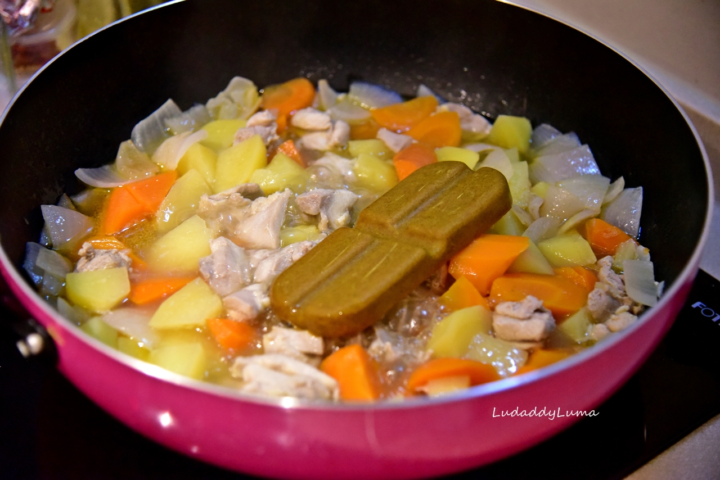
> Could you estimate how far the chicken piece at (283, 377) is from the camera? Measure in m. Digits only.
0.299
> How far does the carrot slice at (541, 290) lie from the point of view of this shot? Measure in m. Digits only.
0.345
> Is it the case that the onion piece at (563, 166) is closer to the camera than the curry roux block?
No.
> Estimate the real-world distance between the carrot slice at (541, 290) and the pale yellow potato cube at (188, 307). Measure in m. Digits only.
0.137
